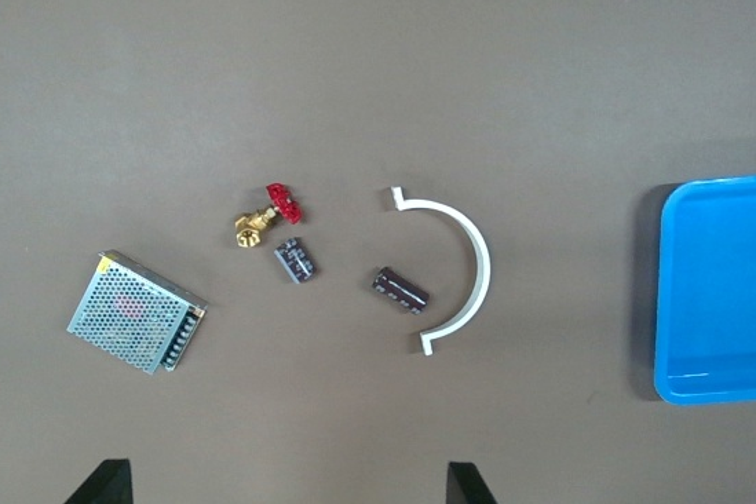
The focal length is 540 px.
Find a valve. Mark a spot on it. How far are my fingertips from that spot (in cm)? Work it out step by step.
Where the fingertips would meet: pixel (289, 491), depth ~ 16.4 cm
Valve: pixel (252, 225), depth ~ 58.7 cm
Forward = object depth - fingertip depth = 58.7 - 16.4 = 42.3 cm
Right of the fingertips ~ -6.6 cm
Down from the fingertips ~ -13.3 cm
Total distance = sqrt(forward**2 + right**2 + down**2) = sqrt(42.3**2 + (-6.6)**2 + (-13.3)**2) = 44.8 cm
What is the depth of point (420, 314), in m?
0.640
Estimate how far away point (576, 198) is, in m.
0.614
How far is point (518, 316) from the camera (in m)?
0.640
